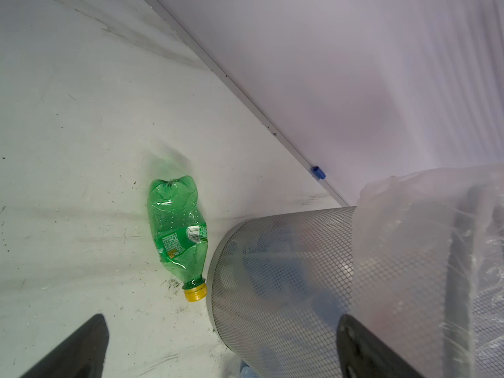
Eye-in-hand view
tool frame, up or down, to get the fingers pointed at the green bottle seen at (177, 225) down
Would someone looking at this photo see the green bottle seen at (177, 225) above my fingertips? yes
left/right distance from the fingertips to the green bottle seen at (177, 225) 5.8 cm to the left
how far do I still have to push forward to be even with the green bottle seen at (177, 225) 19.1 cm
